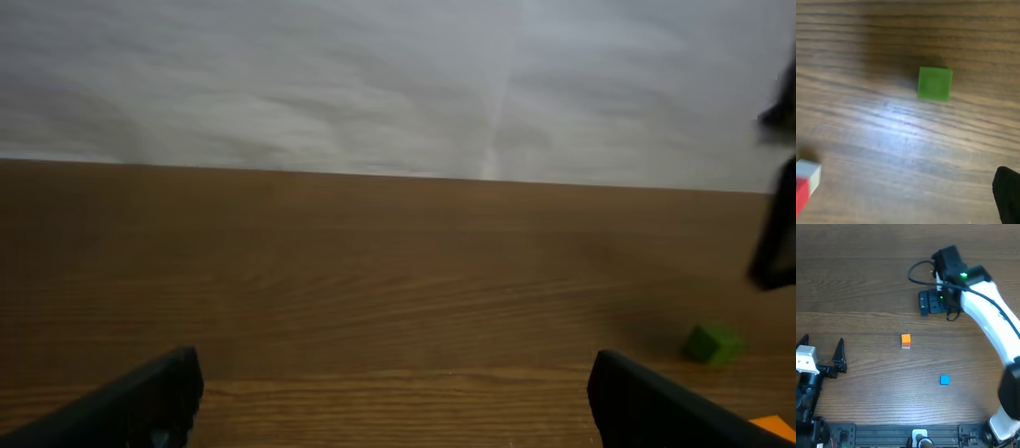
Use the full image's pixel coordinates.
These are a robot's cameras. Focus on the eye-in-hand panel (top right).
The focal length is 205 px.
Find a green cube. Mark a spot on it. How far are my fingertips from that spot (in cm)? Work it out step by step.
Where the fingertips would meet: pixel (893, 176), depth ≈ 9.9 cm
Green cube: pixel (934, 83), depth ≈ 16.7 cm
Ahead = object depth − fingertip depth = 16.7 − 9.9 = 6.8 cm
Right of the fingertips ≈ 3.4 cm
Down from the fingertips ≈ -5.6 cm
Distance = √(ahead² + right² + down²) = √(6.8² + 3.4² + (-5.6)²) = 9.4 cm
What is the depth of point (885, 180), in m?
0.222
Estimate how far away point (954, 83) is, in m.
0.191
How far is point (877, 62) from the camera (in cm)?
19.3
